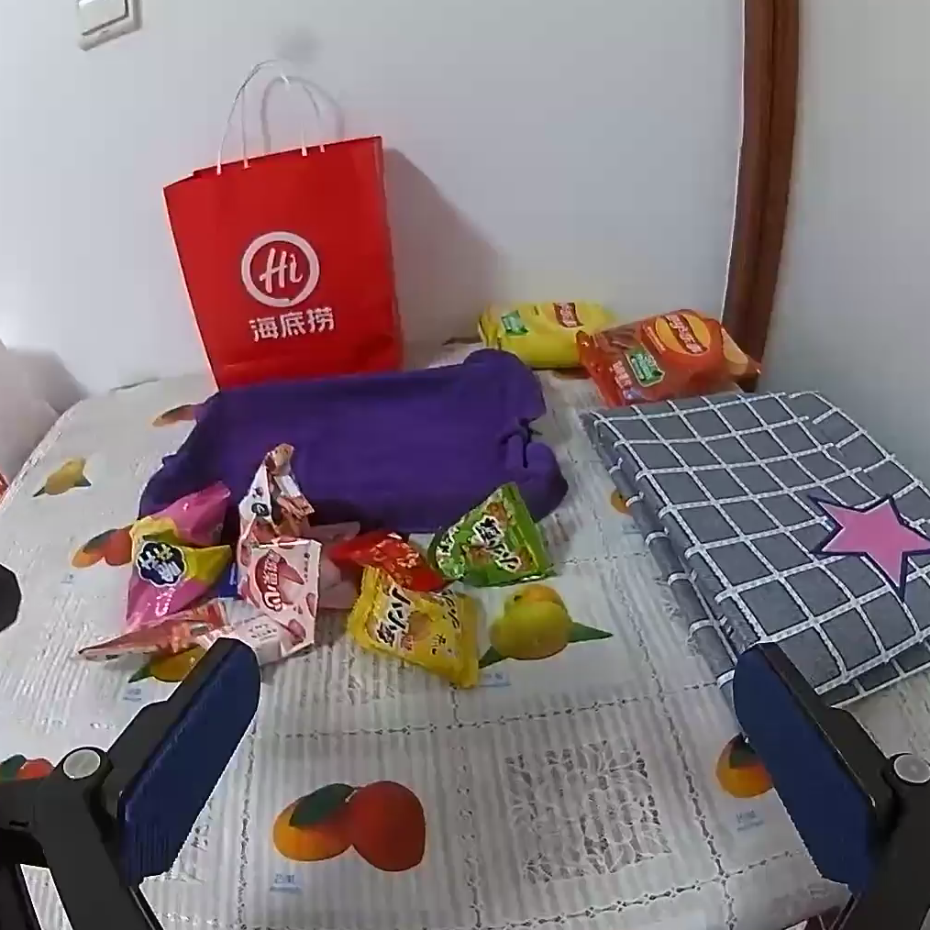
1. Hooking the orange-red chip bag at (x=681, y=353) and towing it leftward across the picture would take it which way, toward the centre or away from the centre?
toward the centre
2. If the yellow packet at (x=427, y=630) and the pink star got mixed up and traded places, where would the pink star sit relative to the yellow packet at (x=427, y=630) afterward, right or left?
left
3. If the box drawn around the yellow packet at (x=427, y=630) is expanded until it covers the pink star too, which vertical edge of the box stays where it was, the right or left one?
left
